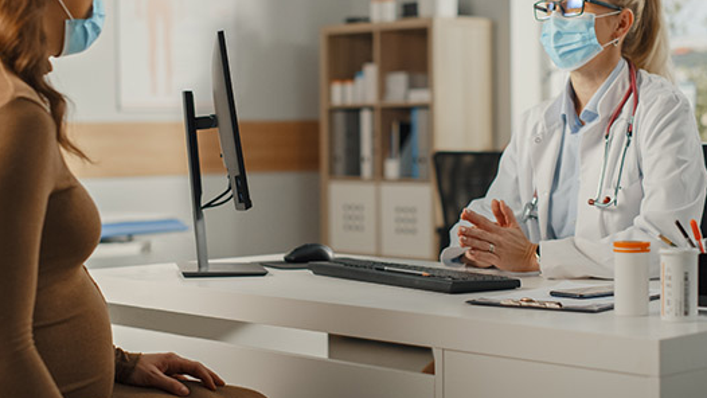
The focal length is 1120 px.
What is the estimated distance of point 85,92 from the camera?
17.2 ft

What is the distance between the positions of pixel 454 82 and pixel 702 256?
363cm

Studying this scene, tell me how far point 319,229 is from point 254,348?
4120mm

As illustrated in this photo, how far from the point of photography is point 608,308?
183cm

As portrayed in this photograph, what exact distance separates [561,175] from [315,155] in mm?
3571

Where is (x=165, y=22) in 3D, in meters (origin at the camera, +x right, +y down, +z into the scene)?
(-0.93, -0.87, 5.50)

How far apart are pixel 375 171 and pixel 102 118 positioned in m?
1.36

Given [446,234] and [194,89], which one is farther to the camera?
[194,89]

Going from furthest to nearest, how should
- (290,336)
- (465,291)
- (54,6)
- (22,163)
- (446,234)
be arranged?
1. (446,234)
2. (290,336)
3. (465,291)
4. (54,6)
5. (22,163)

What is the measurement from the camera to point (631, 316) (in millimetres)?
1760

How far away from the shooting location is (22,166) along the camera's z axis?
1.39 metres

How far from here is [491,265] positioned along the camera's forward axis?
97.3 inches

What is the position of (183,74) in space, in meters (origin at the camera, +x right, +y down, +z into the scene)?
(-0.85, -0.62, 5.59)

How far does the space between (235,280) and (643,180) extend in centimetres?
93

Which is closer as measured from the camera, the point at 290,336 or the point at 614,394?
the point at 614,394

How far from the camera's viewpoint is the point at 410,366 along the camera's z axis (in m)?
2.11

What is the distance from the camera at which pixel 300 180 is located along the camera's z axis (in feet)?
20.2

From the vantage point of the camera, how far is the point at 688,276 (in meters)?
1.73

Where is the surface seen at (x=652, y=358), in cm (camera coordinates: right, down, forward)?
(40, 22, 154)

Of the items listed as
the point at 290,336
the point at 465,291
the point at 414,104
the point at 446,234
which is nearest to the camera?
the point at 465,291

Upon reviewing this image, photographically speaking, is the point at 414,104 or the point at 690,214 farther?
the point at 414,104

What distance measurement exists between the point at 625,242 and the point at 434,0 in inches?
148

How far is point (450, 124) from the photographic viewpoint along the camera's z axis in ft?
17.7
